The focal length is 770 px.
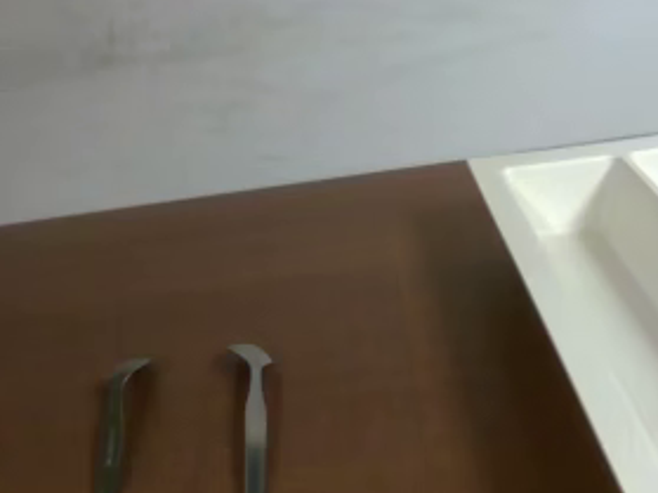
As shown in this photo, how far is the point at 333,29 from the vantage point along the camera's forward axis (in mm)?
577

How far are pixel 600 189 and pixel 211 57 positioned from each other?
298 mm

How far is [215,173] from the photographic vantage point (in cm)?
62.4

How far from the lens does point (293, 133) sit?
61.1 centimetres

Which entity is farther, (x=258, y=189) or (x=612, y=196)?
(x=258, y=189)

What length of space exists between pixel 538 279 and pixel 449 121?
26.7cm

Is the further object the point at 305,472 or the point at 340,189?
the point at 340,189

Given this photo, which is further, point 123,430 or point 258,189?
point 258,189

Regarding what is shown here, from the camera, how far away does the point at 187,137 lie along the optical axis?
24.01 inches

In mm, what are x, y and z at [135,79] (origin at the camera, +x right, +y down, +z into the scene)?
(-148, -128, 588)

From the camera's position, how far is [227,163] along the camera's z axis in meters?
0.620

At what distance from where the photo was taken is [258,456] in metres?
0.349

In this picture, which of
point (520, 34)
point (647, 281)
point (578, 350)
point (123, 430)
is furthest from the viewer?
point (520, 34)

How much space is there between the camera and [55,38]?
0.573m

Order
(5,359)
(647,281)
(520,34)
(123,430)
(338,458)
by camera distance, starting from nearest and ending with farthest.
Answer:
(338,458) → (123,430) → (647,281) → (5,359) → (520,34)

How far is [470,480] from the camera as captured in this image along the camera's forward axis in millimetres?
323

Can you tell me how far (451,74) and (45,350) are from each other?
35.6 cm

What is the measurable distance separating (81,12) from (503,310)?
1.227ft

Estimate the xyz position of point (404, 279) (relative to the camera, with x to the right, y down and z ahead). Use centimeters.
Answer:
(4.6, 2.1, 47.4)

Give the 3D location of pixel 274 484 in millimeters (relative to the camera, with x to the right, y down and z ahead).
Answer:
(-24, 106, 336)

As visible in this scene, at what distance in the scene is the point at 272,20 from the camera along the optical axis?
22.51 inches

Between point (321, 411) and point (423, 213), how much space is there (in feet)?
0.708

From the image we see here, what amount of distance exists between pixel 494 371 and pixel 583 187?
0.524 ft
